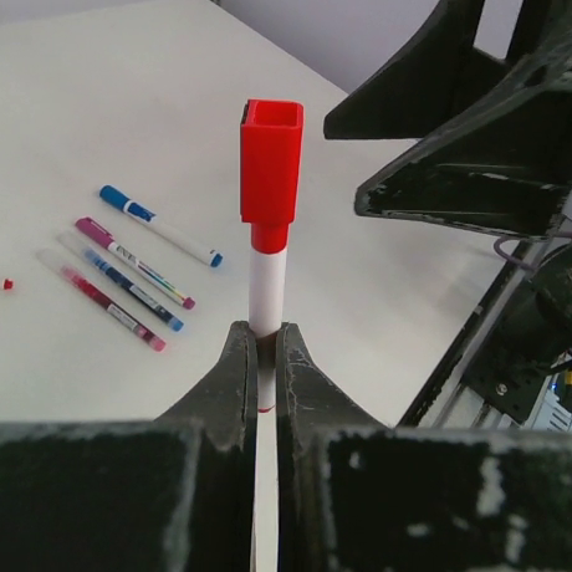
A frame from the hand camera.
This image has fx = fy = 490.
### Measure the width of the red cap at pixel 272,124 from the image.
About 12 mm

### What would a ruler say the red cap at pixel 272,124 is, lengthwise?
About 35 mm

